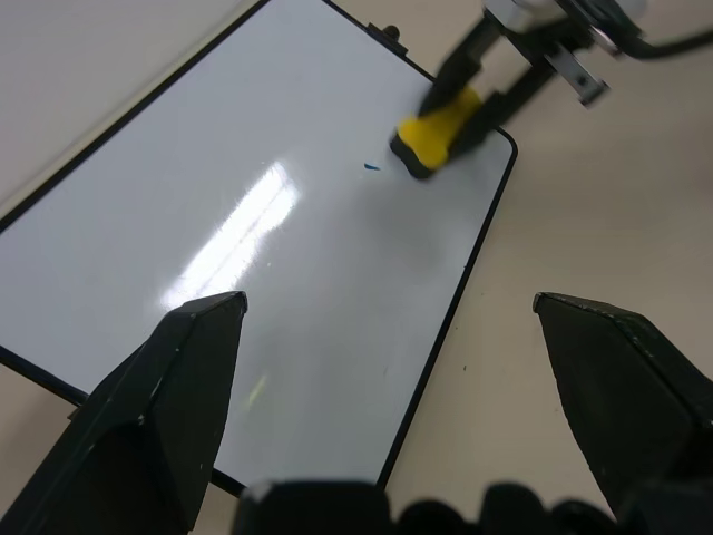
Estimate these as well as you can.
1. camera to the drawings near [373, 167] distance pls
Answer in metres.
About 0.269 metres.
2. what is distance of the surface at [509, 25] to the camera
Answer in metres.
That's 0.203 metres.
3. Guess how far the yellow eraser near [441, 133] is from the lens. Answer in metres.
About 0.264 metres from the camera.
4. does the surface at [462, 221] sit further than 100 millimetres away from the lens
yes
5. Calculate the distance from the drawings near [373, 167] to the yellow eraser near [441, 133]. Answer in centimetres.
roughly 4.6 centimetres
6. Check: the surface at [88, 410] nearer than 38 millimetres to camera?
no
